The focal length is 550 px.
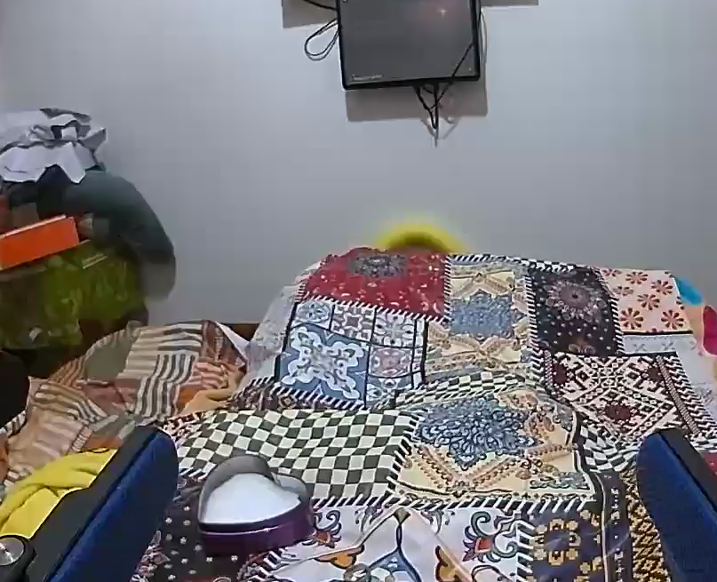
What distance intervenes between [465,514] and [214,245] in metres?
1.583

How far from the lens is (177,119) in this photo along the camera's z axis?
1715 mm

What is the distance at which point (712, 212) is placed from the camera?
142.5 centimetres

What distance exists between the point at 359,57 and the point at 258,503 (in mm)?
1316

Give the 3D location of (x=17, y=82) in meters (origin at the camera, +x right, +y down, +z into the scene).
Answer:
(-1.406, -0.830, 1.806)

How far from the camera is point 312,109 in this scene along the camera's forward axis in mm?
1611

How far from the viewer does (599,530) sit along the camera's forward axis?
1.219ft

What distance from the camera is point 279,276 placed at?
1.834 metres

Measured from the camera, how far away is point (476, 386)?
2.173ft

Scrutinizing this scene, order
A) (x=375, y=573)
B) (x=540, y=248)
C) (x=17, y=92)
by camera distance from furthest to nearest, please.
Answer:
(x=17, y=92), (x=540, y=248), (x=375, y=573)

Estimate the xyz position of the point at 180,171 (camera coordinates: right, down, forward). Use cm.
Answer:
(-60.8, -39.9, 177.3)

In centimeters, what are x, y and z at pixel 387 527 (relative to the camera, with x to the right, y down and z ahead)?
(2.1, 19.0, 41.5)

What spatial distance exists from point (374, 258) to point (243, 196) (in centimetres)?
89.6

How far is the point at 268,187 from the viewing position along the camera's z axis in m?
1.727

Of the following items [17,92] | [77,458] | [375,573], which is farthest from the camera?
[17,92]

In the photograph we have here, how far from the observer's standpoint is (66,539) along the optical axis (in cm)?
7.5

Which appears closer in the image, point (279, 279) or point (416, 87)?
point (416, 87)

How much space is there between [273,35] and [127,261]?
912mm

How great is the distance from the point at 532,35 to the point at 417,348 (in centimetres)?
106.4

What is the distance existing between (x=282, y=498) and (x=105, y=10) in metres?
1.877

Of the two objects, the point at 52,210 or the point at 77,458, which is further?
the point at 52,210

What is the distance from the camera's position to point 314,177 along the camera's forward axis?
5.525 ft

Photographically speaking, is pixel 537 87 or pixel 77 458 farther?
pixel 537 87
